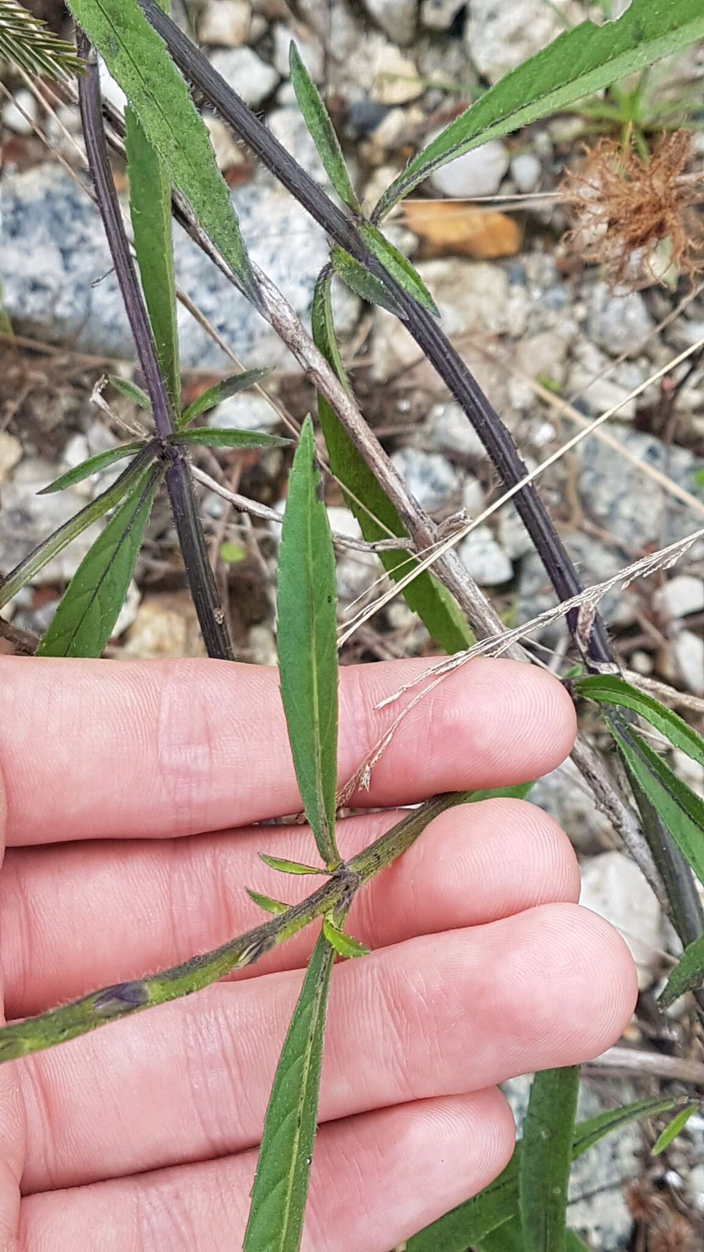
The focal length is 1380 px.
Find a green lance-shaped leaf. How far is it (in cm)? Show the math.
Pixel: (311, 642)
Edge pixels: (307, 417), (330, 868)
Span in the image = sqrt((330 - 307)^2 + (868 - 417)^2) = 452 px
Actual span ≈ 4.4 cm
Distance from the camera = focal length * actual span / span in the image = 1380 * 4.4 / 452 = 13.4 cm
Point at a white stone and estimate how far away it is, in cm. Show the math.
Pixel: (626, 909)
Edge pixels: (599, 856), (658, 972)
Span in the image = sqrt((658 - 599)^2 + (972 - 856)^2) = 130 px
Actual span ≈ 2.1 cm
Distance from the camera = focal length * actual span / span in the image = 1380 * 2.1 / 130 = 22.3 cm
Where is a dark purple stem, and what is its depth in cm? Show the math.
Pixel: (153, 372)
Edge pixels: (78, 36), (218, 658)
Span in the image = sqrt((218 - 78)^2 + (658 - 36)^2) = 638 px
Actual span ≈ 7.2 cm
Distance from the camera = focal length * actual span / span in the image = 1380 * 7.2 / 638 = 15.6 cm
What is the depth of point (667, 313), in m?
0.239
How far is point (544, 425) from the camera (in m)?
0.244
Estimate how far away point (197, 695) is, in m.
0.174
